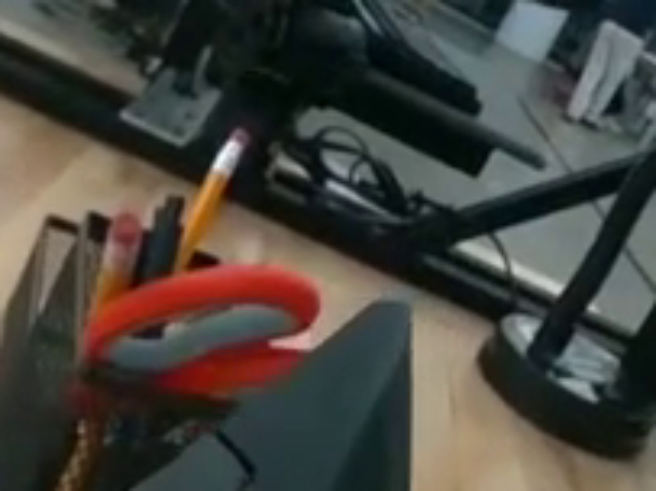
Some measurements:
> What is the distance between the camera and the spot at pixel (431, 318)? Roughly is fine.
60 cm.
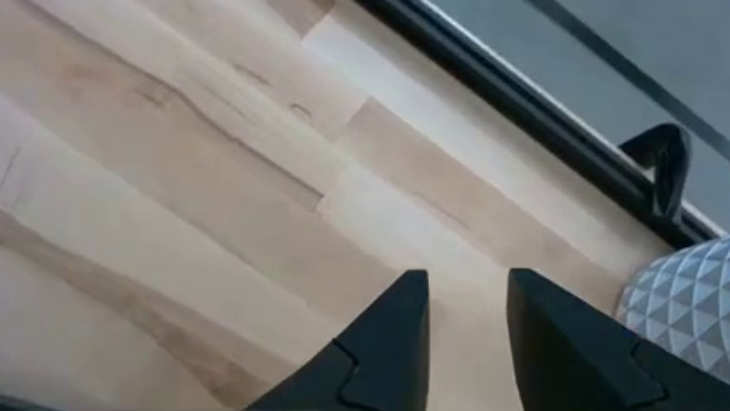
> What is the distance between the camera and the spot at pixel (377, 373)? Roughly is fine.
7 cm.
